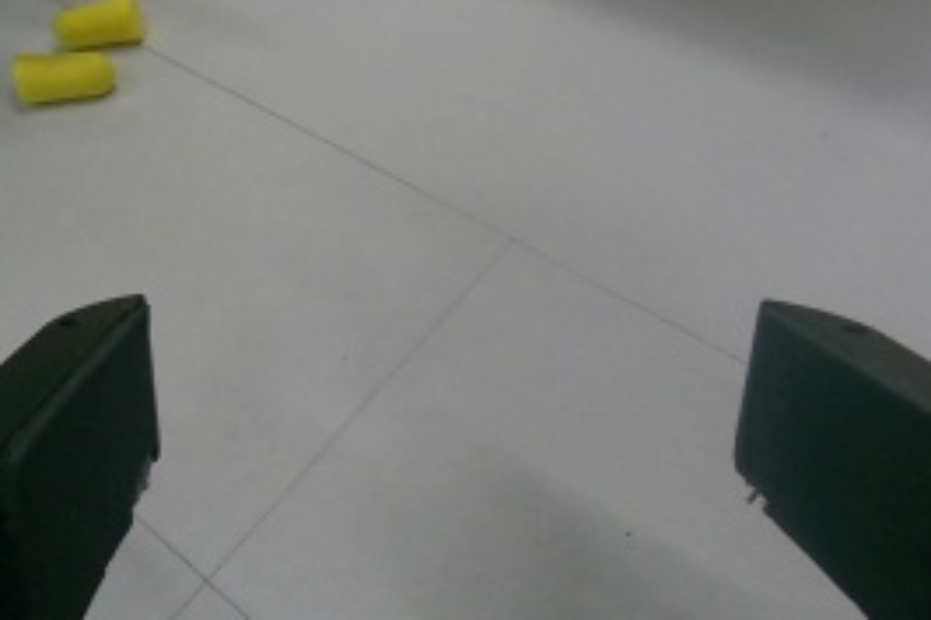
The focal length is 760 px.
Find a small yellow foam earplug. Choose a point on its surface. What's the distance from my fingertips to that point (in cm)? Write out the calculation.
Where the fingertips would meet: pixel (436, 348), depth ≈ 11.2 cm
Small yellow foam earplug: pixel (54, 78), depth ≈ 19.8 cm
Ahead = object depth - fingertip depth = 19.8 - 11.2 = 8.6 cm
Right of the fingertips ≈ -9.3 cm
Down from the fingertips ≈ -6.5 cm
Distance = √(ahead² + right² + down²) = √(8.6² + (-9.3)² + (-6.5)²) = 14.2 cm
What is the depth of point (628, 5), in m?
0.213
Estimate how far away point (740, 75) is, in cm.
19.4
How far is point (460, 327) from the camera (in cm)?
15.6
